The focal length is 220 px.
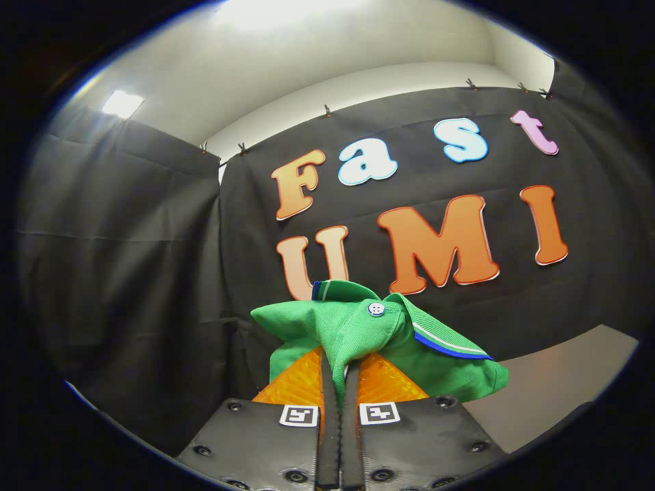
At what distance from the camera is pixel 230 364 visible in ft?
2.70

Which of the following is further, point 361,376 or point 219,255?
point 219,255

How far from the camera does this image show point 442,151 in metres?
0.79

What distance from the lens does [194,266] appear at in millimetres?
976

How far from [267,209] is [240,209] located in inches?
5.96

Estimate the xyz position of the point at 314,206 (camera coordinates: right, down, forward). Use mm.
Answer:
(-57, -201, 985)

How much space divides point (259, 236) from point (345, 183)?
497 millimetres

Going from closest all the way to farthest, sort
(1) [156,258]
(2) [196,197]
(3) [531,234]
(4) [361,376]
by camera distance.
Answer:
(4) [361,376] < (3) [531,234] < (1) [156,258] < (2) [196,197]

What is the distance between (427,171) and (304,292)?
2.512 ft

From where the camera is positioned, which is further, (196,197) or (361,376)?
(196,197)

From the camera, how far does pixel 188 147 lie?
1162mm

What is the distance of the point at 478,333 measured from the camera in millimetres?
591

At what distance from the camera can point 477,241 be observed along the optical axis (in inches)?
25.62

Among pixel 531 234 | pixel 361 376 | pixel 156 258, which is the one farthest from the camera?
pixel 156 258

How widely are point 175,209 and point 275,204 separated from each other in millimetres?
558

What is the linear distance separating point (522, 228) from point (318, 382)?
2.910ft

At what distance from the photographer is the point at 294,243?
3.209 feet

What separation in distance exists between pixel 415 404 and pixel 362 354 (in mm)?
51

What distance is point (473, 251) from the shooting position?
2.140ft

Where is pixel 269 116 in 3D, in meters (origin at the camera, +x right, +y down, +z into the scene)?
(-0.545, -1.345, 1.670)

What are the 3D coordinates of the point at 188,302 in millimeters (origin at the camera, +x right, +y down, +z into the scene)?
(-656, 296, 873)

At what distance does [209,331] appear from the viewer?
84.0 centimetres

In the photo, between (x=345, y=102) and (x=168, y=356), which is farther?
(x=345, y=102)
